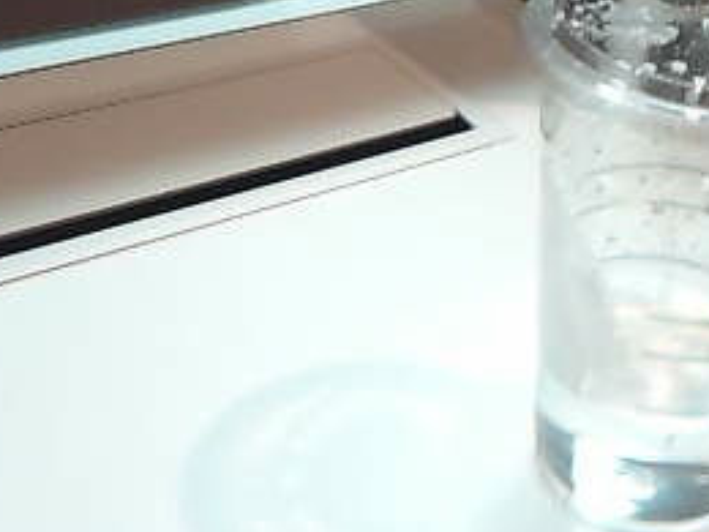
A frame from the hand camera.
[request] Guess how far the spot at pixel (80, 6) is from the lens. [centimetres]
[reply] Approximately 57.1 centimetres.
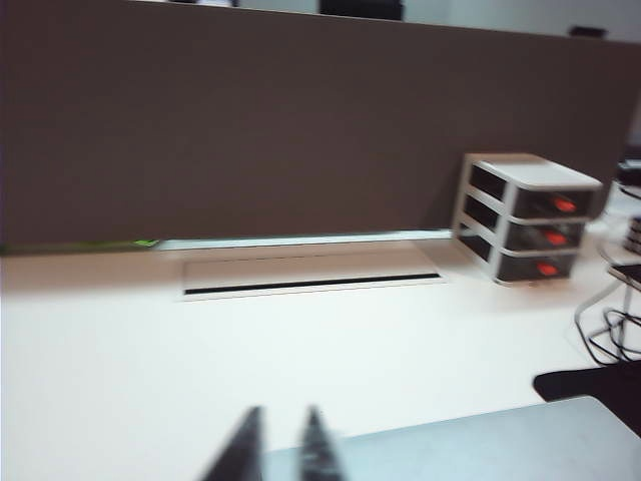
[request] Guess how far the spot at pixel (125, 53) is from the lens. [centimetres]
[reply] Approximately 56.3 centimetres.
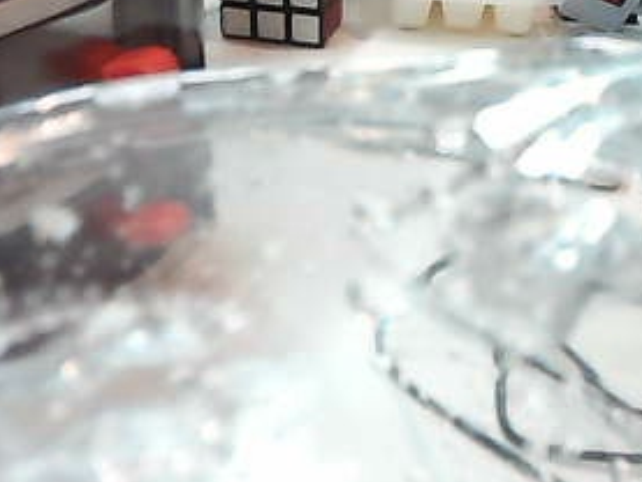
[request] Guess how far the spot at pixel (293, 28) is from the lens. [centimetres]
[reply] Approximately 59.4 centimetres.
